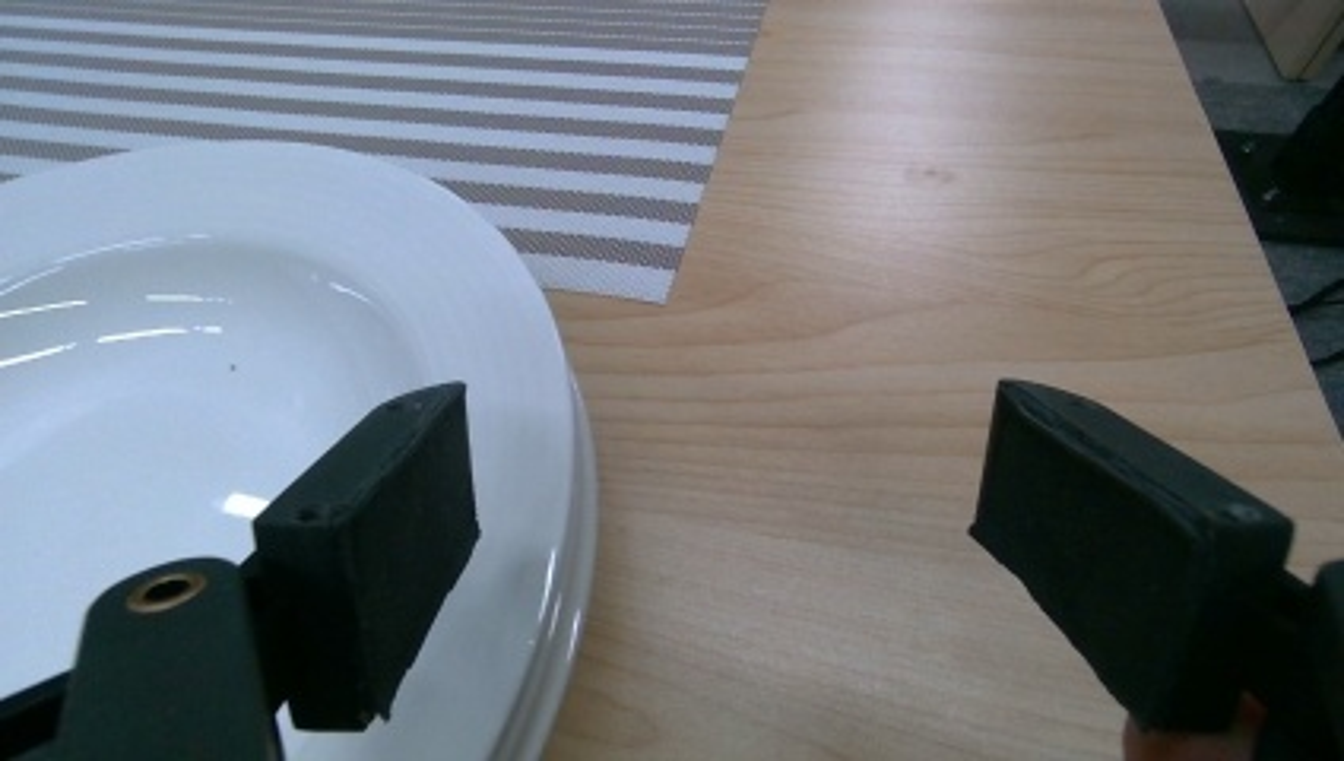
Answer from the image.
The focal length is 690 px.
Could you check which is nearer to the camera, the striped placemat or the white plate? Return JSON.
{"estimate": "white plate"}
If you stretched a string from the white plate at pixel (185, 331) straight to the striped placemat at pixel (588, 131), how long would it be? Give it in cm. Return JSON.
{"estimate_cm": 16.0}
